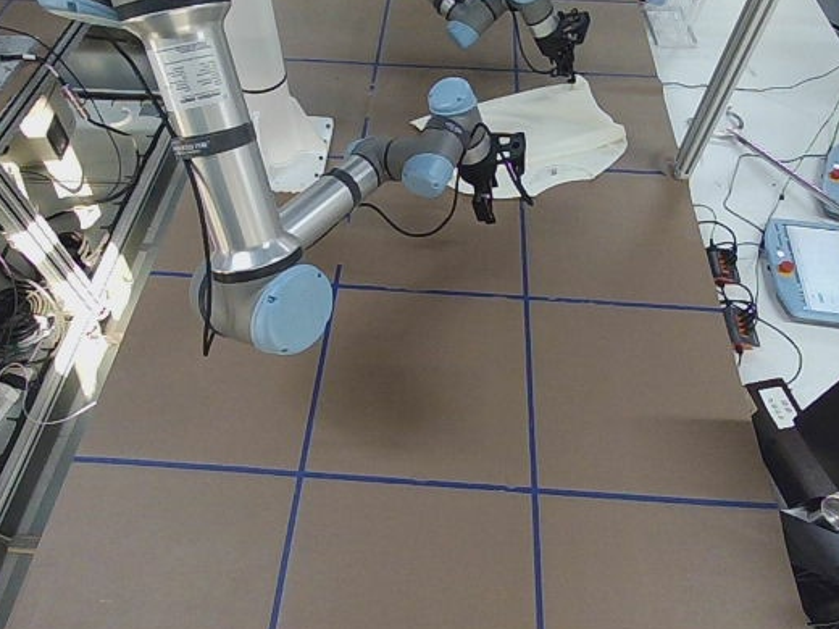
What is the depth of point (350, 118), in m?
1.57
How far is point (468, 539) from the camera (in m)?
0.96
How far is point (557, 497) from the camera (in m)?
1.00
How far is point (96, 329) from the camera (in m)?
2.12
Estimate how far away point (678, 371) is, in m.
1.14
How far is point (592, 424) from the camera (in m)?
1.07
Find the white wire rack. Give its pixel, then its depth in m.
(672, 21), 2.009 m
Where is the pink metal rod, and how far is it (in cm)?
(831, 197), 150.2 cm
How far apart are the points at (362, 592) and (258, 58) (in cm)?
101.9
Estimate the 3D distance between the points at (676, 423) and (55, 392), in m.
1.83
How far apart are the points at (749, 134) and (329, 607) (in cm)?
164.1
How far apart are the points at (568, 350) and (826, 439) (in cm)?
43.5
